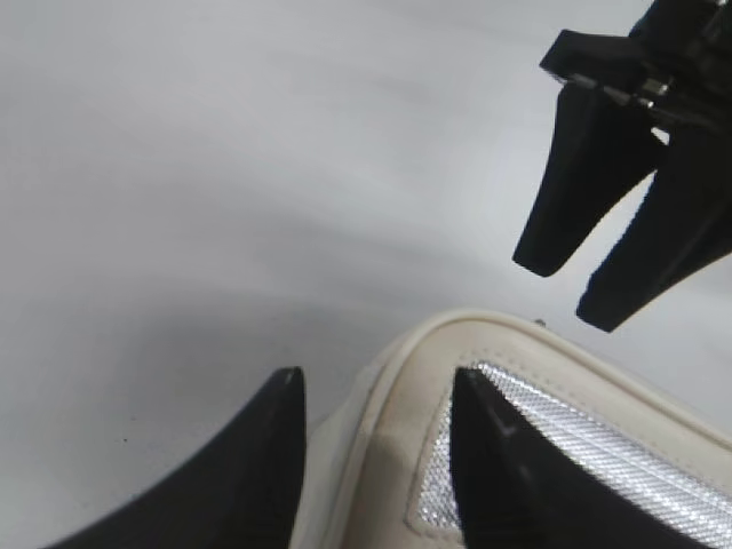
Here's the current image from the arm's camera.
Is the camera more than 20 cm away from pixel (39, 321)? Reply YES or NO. YES.
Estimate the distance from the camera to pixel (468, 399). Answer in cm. 10
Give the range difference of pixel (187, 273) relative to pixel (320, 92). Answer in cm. -6
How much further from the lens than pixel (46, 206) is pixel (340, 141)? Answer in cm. 5
